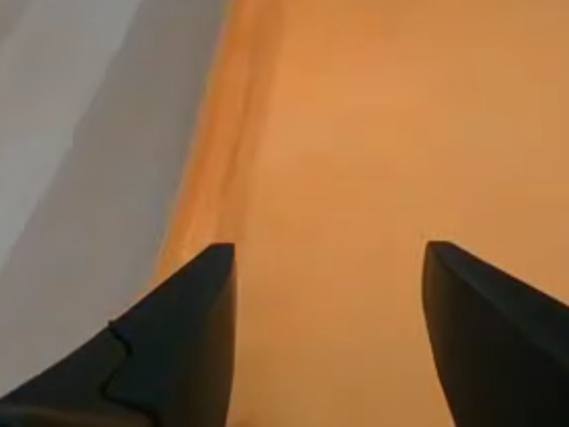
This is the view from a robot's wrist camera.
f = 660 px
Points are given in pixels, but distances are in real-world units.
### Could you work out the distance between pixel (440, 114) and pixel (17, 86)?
14.5 centimeters

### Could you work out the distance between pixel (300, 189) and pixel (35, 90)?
10.5 centimeters

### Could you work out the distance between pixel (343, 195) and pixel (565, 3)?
9.6 centimeters

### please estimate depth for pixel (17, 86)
22.7 centimeters

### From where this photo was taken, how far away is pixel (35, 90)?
22.4 centimeters

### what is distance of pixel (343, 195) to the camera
18.4 centimeters

